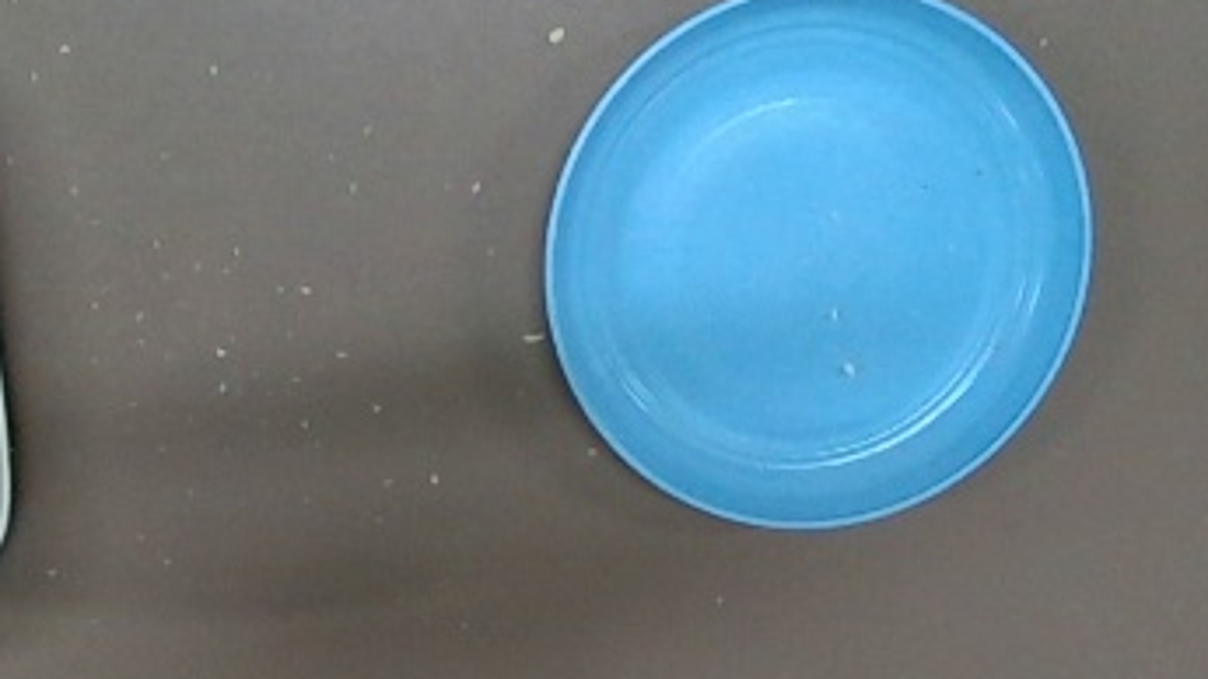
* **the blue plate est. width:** 20 centimeters.
